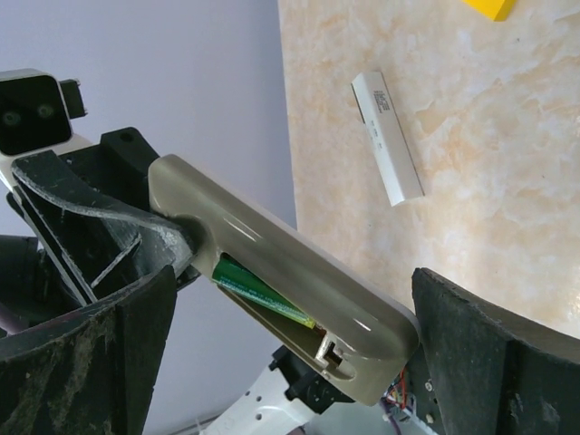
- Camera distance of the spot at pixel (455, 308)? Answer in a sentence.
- The distance between the lens and the spot at pixel (455, 308) is 10.7 centimeters.
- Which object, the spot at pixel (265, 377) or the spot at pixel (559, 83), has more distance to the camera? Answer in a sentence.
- Between the spot at pixel (265, 377) and the spot at pixel (559, 83), the one lying at greater depth is the spot at pixel (265, 377).
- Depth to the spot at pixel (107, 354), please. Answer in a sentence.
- The estimated depth of the spot at pixel (107, 354) from the camera is 9.6 centimeters.
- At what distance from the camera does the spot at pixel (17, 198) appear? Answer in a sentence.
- In this image, the depth of the spot at pixel (17, 198) is roughly 21.5 centimeters.
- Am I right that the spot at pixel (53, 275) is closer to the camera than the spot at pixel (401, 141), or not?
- yep
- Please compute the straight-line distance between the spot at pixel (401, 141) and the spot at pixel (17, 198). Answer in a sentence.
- A straight line from the spot at pixel (401, 141) to the spot at pixel (17, 198) would be 34.9 centimeters long.
